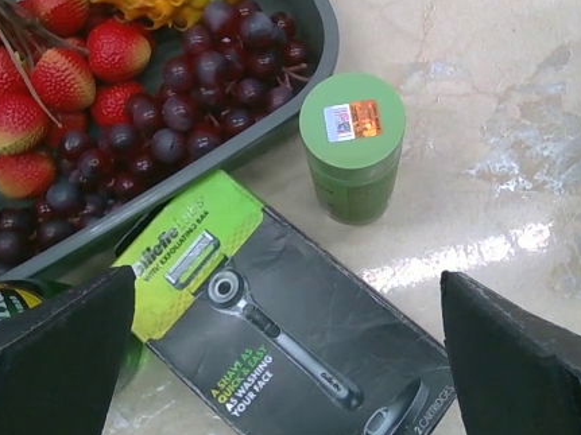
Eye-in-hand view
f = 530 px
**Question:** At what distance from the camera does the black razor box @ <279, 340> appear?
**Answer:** 10.7 inches.

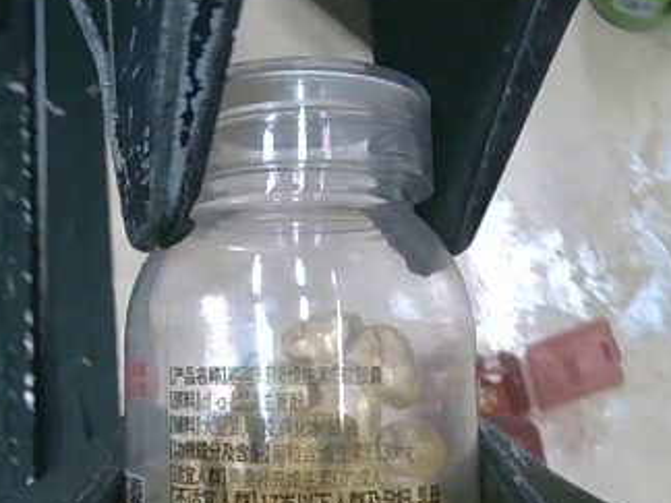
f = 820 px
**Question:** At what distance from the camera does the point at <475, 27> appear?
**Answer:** 4.6 inches.

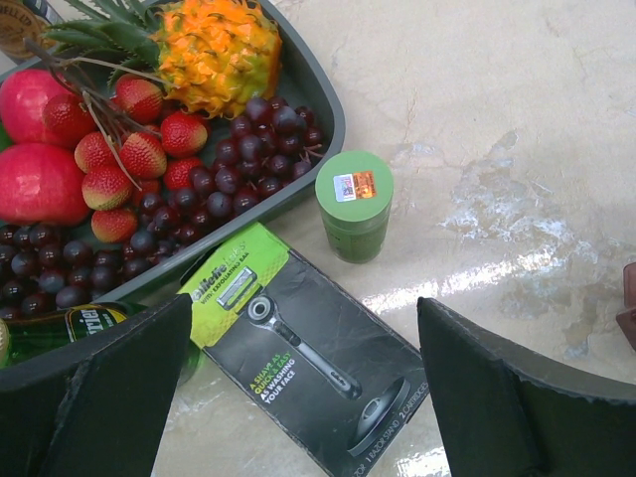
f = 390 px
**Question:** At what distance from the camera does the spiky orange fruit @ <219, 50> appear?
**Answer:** 11.8 inches.

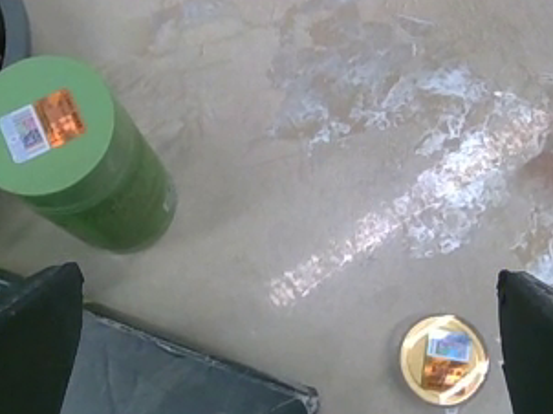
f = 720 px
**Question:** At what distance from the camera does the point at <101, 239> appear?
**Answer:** 11.8 inches.

